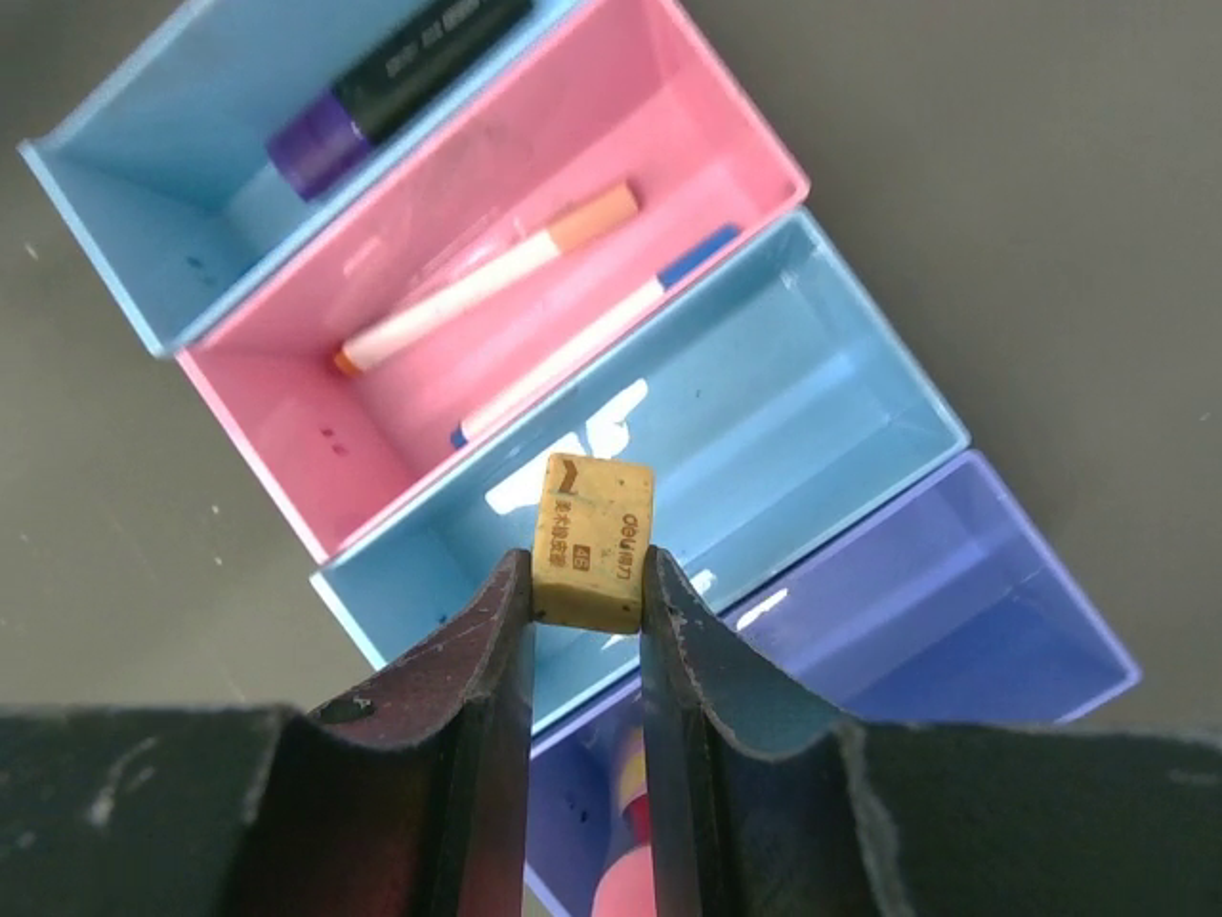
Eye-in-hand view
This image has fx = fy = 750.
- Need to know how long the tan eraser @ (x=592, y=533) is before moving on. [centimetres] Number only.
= 3.3
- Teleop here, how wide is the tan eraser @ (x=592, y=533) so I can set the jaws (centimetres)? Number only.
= 2.1
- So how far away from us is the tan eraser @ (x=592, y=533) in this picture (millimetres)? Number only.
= 141
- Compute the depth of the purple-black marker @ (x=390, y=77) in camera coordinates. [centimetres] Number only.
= 25.5
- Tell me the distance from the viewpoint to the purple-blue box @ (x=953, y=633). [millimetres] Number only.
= 256
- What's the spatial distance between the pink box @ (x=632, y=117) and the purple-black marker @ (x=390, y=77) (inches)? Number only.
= 3.3
